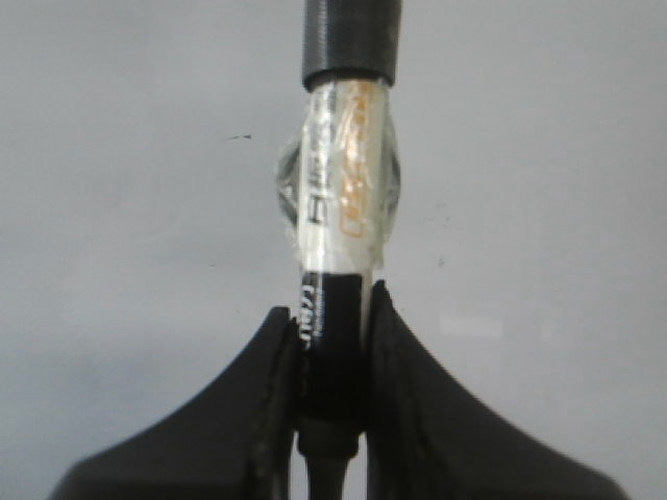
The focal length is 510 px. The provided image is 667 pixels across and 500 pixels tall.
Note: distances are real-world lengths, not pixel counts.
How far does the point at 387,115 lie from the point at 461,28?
104 mm

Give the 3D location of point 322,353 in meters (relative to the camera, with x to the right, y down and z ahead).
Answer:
(-0.002, 0.026, 0.104)

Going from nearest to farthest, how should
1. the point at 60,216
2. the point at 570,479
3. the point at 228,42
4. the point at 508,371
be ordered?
the point at 570,479 → the point at 228,42 → the point at 60,216 → the point at 508,371

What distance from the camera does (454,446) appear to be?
0.066 metres

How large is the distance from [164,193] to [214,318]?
67 mm

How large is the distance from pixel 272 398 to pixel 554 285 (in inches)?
7.64

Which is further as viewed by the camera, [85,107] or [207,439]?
[85,107]

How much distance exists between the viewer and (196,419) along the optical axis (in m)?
0.072

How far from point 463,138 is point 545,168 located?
1.48 inches

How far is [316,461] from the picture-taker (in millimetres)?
106

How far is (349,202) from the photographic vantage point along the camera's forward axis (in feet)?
0.335

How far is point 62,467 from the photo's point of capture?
0.292 m

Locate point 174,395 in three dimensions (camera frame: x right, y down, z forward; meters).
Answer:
(-0.084, 0.088, 0.269)

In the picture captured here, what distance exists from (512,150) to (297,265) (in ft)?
0.345

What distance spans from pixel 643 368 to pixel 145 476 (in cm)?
27.2

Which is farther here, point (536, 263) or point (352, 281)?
point (536, 263)

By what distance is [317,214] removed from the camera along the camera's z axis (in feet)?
0.342

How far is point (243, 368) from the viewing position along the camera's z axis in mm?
90

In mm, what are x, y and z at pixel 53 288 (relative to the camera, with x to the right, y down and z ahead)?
(-132, 29, 243)

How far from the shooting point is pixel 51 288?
243 millimetres

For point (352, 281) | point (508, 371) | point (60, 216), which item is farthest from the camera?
point (508, 371)

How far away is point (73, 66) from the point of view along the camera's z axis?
200 mm

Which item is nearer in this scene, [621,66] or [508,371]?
[621,66]
